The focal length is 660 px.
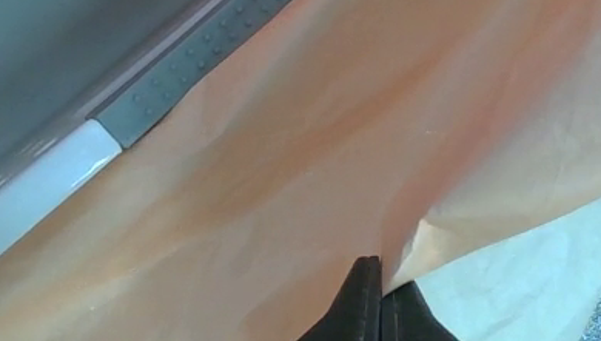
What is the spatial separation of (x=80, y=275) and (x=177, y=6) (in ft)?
0.346

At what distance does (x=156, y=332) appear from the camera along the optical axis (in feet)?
0.769

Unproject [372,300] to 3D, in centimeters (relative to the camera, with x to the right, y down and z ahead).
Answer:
(1.3, 2.2, 11.3)

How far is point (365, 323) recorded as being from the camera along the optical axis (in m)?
0.102

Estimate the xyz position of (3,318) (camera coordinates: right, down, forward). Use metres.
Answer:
(-0.096, 0.049, 0.232)

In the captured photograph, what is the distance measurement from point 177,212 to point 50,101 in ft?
0.197

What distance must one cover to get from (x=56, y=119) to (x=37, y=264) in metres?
0.050

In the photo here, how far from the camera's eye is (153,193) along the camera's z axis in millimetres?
230

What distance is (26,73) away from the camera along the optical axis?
0.796 ft

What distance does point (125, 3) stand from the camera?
256mm

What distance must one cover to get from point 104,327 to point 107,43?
10.1 centimetres

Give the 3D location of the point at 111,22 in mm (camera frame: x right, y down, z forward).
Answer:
(-67, -54, 254)

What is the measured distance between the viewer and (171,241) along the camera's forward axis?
0.770 feet

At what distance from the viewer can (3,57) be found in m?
0.240

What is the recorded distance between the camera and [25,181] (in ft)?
0.550

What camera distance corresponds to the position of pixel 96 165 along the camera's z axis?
0.575ft
